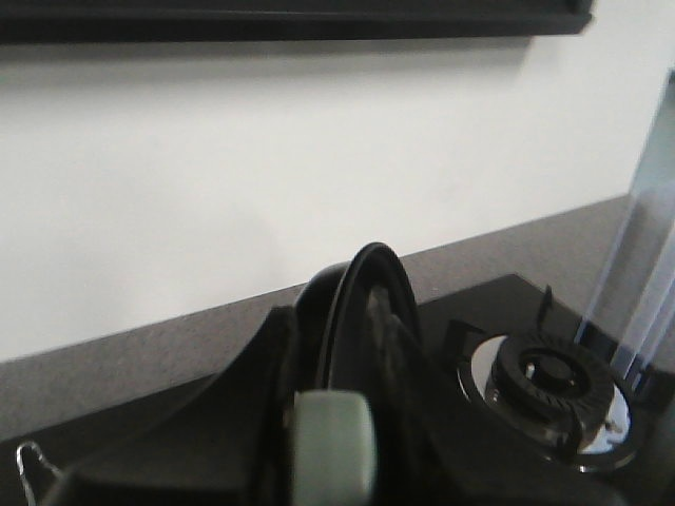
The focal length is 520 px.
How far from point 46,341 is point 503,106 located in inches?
24.14

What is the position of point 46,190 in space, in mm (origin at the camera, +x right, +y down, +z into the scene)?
(-244, -33, 436)

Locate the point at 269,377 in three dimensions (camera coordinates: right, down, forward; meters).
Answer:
(-0.012, 0.025, 0.088)

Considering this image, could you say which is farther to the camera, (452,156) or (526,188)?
(526,188)

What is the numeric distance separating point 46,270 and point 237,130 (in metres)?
0.21

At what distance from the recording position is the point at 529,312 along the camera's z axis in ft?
2.17

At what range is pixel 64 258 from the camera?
1.555 feet

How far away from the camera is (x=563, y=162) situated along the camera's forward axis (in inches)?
33.91

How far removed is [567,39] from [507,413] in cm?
51.8

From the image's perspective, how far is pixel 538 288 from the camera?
0.72m

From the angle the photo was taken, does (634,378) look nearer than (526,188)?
Yes

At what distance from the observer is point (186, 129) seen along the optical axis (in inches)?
18.81

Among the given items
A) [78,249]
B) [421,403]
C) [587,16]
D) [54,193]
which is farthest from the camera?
[587,16]

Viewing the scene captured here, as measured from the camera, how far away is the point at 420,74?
1.972 feet

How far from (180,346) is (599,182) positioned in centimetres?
79.7

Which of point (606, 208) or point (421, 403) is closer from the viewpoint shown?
point (421, 403)

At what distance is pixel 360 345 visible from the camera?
134 millimetres

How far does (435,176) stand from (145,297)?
39.4 cm

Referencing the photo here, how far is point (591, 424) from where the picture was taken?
0.47 metres

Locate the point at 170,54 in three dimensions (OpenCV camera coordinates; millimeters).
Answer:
(-142, -148, 440)

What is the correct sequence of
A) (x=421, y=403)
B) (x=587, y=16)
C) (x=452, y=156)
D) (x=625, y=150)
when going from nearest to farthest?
1. (x=421, y=403)
2. (x=587, y=16)
3. (x=452, y=156)
4. (x=625, y=150)

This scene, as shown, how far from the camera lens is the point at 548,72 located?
0.73 meters

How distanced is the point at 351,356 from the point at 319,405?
2.17 inches
